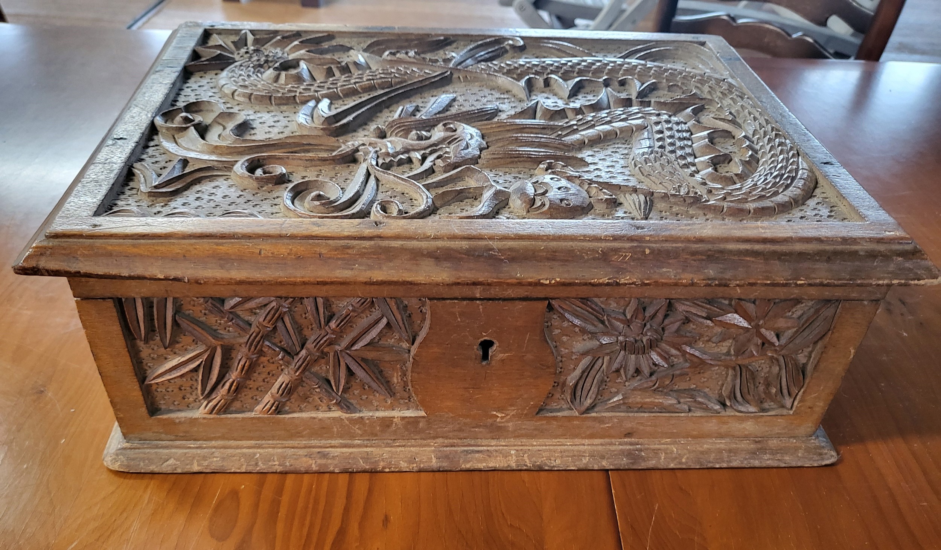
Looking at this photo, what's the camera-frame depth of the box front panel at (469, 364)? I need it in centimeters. 38.9 centimeters
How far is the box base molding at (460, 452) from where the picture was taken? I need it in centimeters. 41.5 centimeters
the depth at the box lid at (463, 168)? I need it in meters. 0.406 meters
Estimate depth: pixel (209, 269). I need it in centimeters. 35.0 centimeters
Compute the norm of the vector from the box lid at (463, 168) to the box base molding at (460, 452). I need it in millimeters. 128 millimeters
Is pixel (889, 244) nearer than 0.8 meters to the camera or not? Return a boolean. True
